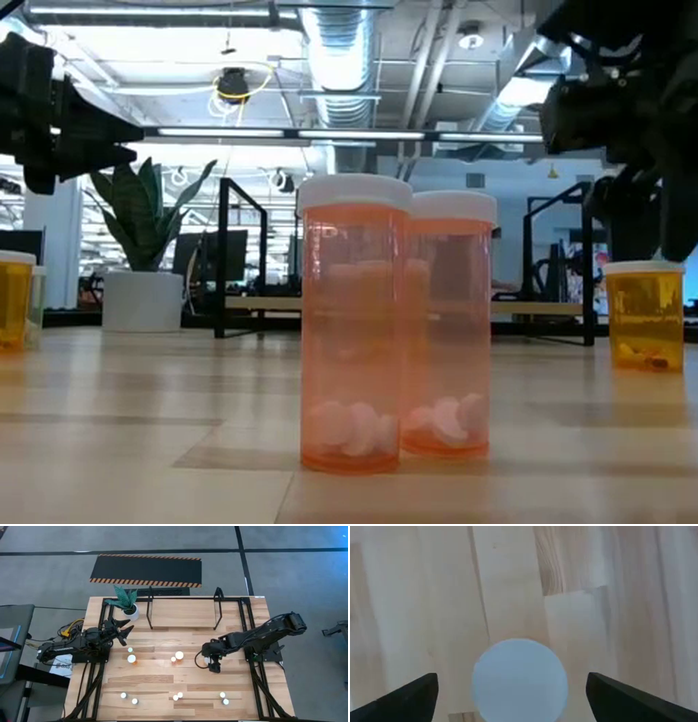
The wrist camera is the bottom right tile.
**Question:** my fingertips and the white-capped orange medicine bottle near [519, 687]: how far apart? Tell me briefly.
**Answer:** Around 0.7 cm to the white-capped orange medicine bottle near [519, 687].

